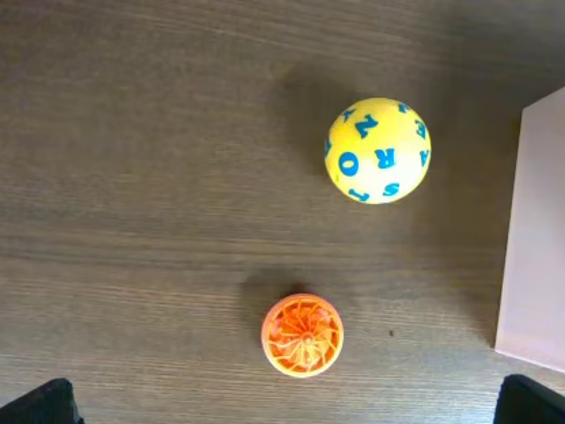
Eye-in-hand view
Operator: Give your best guess for how wide the yellow ball is. Use m.
Robot: 0.062 meters
Operator: How much distance separates the camera from the yellow ball in m?
Robot: 0.252 meters
